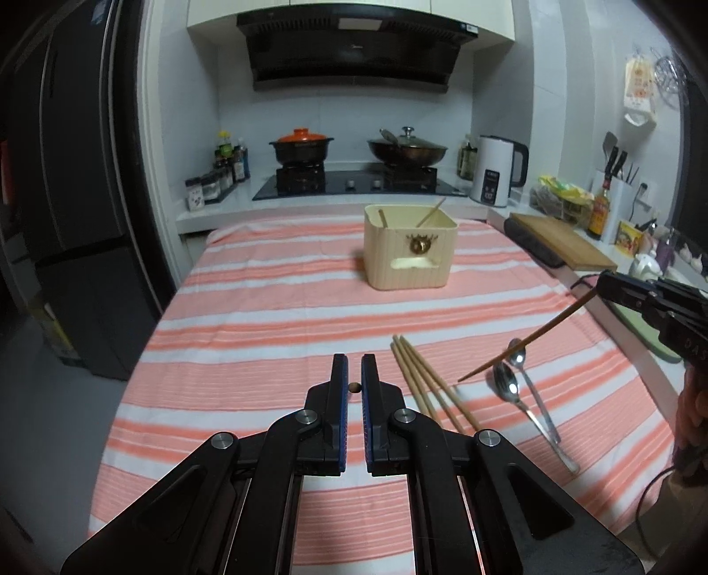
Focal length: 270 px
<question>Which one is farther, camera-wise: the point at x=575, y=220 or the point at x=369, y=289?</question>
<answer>point at x=575, y=220</answer>
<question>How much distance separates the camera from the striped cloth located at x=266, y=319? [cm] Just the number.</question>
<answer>43.2</answer>
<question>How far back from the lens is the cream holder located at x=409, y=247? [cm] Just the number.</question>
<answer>45.6</answer>
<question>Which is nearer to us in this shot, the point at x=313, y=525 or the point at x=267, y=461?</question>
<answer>point at x=267, y=461</answer>
